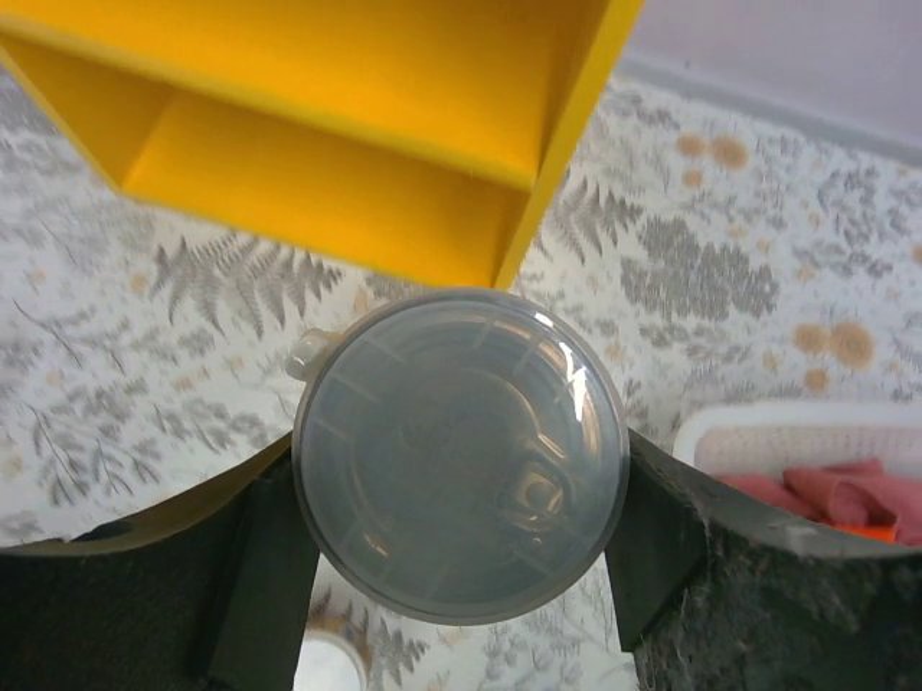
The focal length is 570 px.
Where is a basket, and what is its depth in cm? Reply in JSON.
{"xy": [770, 438], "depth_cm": 40.2}
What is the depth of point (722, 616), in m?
0.067
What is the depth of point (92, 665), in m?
0.057
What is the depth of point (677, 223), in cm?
53.5
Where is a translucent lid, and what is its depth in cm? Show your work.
Pixel: (463, 442)
Edge pixels: (418, 298), (506, 616)
Apparent size = √((506 - 418)² + (616 - 298)²) = 330 px
Actual size ≈ 6.6 cm
Distance from the camera = focal length × actual size / apparent size = 570 × 6.6 / 330 = 11.4 cm
